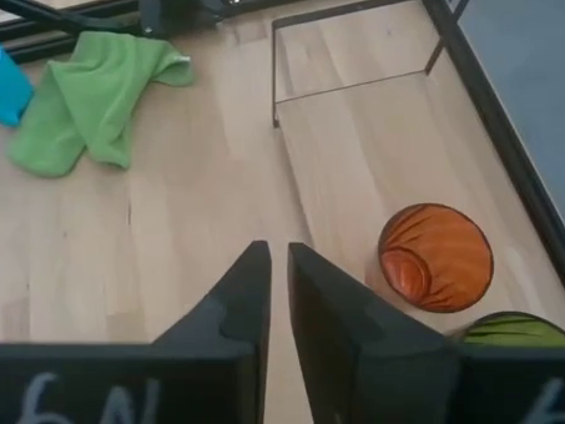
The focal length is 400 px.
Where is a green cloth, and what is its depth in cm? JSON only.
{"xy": [76, 117], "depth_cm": 55.8}
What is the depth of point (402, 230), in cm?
36.3
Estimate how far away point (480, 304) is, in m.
0.40
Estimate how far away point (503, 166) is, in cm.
49.7
